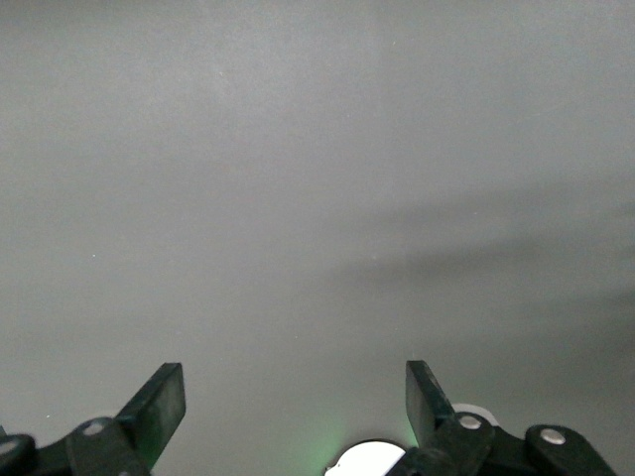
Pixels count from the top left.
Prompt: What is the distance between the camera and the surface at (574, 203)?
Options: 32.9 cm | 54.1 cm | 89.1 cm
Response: 54.1 cm

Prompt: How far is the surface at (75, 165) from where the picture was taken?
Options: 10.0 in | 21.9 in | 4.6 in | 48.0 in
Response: 21.9 in

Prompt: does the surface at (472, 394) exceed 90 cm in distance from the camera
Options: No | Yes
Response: No

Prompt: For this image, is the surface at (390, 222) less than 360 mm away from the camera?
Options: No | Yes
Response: No

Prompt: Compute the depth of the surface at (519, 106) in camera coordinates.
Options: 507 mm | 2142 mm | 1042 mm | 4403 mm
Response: 507 mm

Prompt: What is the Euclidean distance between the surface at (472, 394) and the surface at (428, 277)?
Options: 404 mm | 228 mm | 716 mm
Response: 228 mm

